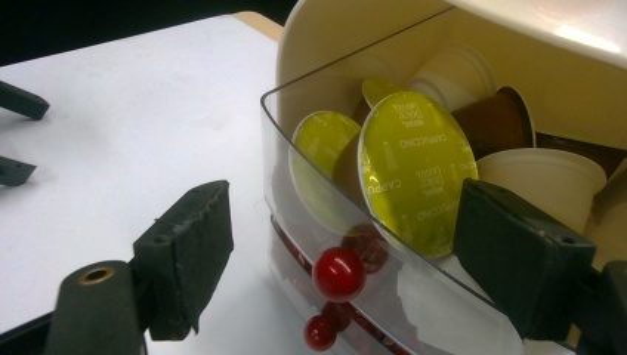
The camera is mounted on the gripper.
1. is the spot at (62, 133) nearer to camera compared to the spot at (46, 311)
nope
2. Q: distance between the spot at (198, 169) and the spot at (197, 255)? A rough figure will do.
approximately 25 cm
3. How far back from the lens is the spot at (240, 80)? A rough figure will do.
approximately 41 cm
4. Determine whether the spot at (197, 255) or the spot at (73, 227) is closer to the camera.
the spot at (197, 255)
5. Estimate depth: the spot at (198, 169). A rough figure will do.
approximately 30 cm
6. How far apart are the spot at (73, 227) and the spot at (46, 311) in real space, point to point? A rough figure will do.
approximately 7 cm
